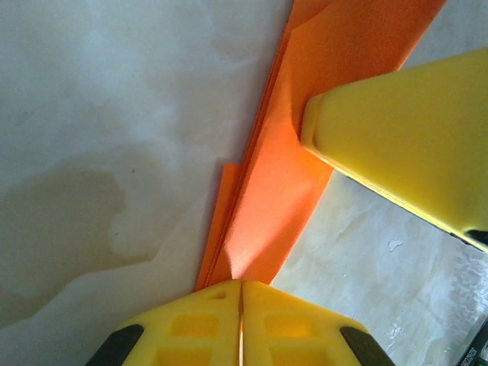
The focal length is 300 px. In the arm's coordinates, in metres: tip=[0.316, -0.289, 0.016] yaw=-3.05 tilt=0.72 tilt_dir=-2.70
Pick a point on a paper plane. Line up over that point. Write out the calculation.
Paper plane: at (275, 198)
Spot straight below the gripper: (237, 291)
Gap right in the picture ~ 0.012 m
Gap up in the picture ~ 0.030 m
Picture right, in the arm's axes = (cos(yaw), sin(yaw)) = (cos(-3.05), sin(-3.05)) = (-0.996, -0.091)
Picture up, in the arm's axes = (-sin(yaw), cos(yaw)) = (0.091, -0.996)
Move = gap right * picture right + gap up * picture up = 0.012 * (-0.996, -0.091) + 0.030 * (0.091, -0.996) = (-0.009, -0.031) m
New position = tip + move = (0.316, -0.289) + (-0.009, -0.031) = (0.307, -0.320) m
Length of the move = sqrt((-0.009)**2 + (-0.031)**2) = 0.032 m
Lined up before the move (within 0.02 m)? 0.032 >= 0.02, so no
